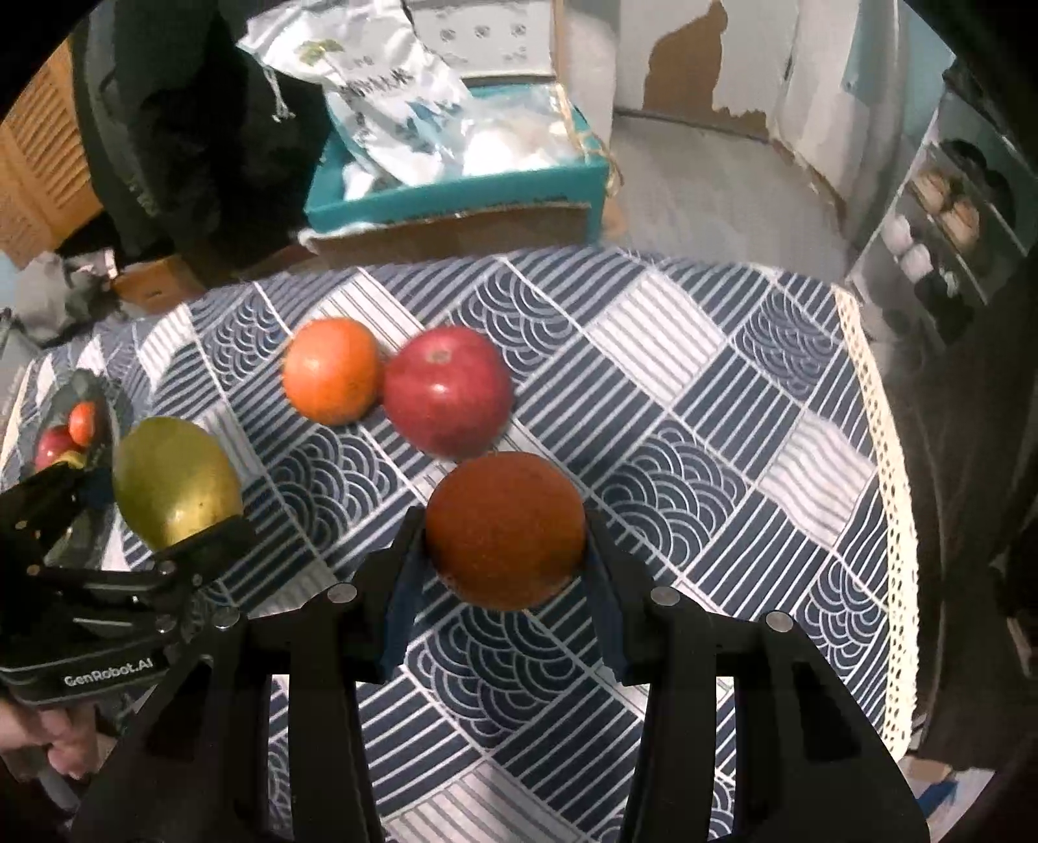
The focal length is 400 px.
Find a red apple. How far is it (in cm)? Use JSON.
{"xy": [448, 384], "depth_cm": 18.6}
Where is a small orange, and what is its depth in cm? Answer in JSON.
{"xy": [333, 367], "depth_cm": 20.5}
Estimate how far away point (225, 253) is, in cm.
64.7
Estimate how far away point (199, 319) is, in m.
0.270
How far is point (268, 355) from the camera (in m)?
0.263
